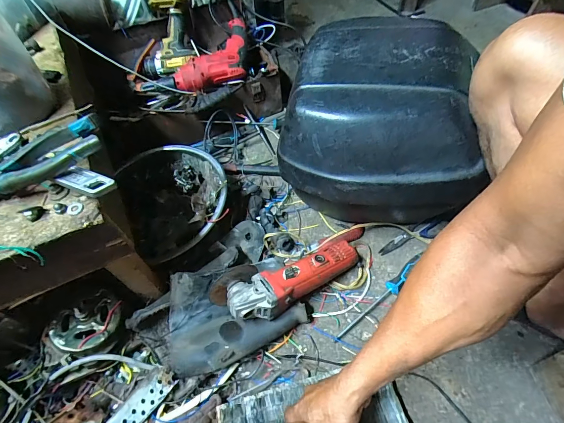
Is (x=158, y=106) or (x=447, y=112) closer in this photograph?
(x=447, y=112)

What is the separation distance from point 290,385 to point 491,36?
136.5cm

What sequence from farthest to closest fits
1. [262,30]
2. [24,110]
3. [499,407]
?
1. [262,30]
2. [499,407]
3. [24,110]

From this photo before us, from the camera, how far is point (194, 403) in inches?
20.79

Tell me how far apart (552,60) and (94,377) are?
2.605ft

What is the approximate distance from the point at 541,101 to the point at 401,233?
381 mm

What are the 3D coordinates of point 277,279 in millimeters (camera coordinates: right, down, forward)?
(-7, 118, 564)

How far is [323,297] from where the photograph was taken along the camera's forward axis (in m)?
0.637

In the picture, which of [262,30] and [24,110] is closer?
[24,110]

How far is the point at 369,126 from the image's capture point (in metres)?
0.511

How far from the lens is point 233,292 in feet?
1.817

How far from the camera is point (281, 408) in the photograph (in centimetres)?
51.3

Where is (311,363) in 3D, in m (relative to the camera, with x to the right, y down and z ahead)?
(0.052, 0.267, 0.576)

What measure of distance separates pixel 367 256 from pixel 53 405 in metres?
0.624

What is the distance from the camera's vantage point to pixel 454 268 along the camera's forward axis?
0.322 meters

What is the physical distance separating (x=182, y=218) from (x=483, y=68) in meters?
0.561

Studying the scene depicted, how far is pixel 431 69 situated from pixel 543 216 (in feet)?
1.141

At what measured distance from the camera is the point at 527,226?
0.898 feet

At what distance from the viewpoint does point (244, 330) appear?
1.847 feet

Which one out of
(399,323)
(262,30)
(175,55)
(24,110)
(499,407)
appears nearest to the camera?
(399,323)

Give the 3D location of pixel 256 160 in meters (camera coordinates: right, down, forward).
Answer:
(-0.067, -0.132, 0.858)

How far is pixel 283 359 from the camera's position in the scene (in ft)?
1.899

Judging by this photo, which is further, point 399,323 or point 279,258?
point 279,258
